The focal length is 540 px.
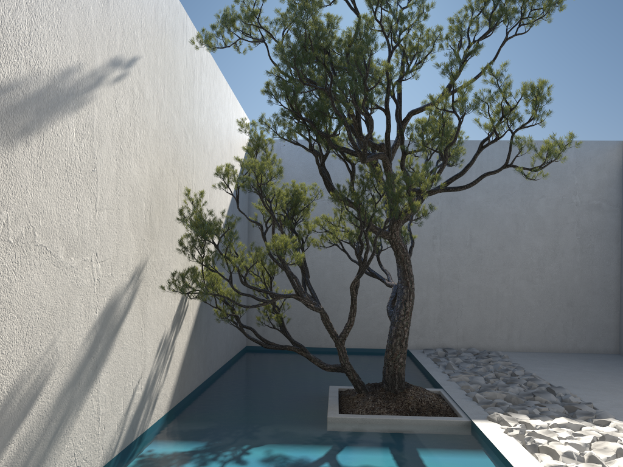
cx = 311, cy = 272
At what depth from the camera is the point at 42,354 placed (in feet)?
7.17

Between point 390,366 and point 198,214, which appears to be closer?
point 198,214

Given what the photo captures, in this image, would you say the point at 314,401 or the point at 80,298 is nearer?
the point at 80,298

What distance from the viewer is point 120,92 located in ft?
9.60

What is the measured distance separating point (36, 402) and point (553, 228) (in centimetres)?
652

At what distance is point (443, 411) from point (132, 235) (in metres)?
2.50

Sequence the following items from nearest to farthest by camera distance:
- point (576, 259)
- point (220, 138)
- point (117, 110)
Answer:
1. point (117, 110)
2. point (220, 138)
3. point (576, 259)

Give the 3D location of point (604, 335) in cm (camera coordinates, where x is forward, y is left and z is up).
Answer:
(696, -379, -81)

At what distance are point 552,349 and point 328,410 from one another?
13.9 feet

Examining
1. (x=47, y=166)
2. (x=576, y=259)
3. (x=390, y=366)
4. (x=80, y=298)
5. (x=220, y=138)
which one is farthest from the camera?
(x=576, y=259)

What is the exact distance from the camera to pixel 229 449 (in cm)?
321

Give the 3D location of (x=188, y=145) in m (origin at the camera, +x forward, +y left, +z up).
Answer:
(4.27, 0.97, 1.01)

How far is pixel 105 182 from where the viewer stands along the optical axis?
2.75 m

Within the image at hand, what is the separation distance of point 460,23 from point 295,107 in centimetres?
129

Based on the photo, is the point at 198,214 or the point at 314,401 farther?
the point at 314,401

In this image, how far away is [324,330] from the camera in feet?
23.4

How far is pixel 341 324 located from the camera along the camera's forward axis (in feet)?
23.3

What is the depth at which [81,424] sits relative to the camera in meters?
2.53

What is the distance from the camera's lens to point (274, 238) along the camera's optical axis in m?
3.57

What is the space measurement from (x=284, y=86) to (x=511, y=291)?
4.84 meters

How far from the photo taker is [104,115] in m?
2.73

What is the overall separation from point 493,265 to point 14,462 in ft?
20.2

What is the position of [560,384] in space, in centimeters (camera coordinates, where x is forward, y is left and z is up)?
(499, -230, -104)
